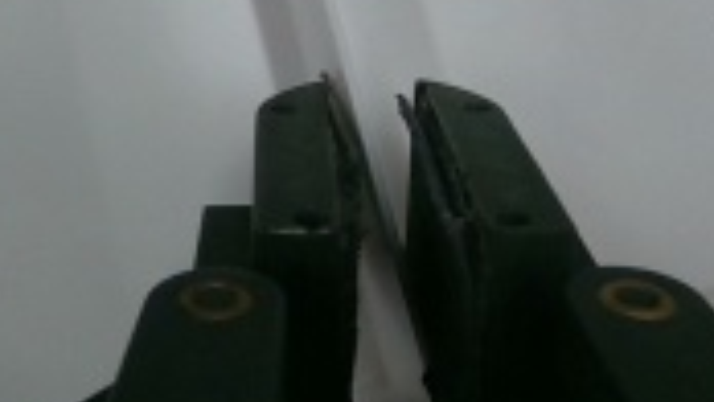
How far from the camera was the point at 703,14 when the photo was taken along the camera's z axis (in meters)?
0.198

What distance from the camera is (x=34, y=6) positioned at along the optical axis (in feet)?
0.611

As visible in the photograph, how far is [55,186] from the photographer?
0.585 feet

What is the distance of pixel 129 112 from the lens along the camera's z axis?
7.24 inches

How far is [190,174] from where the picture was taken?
0.595ft

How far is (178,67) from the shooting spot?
0.187 metres

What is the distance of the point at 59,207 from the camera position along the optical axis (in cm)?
17.8

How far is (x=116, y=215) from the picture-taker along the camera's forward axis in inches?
7.01
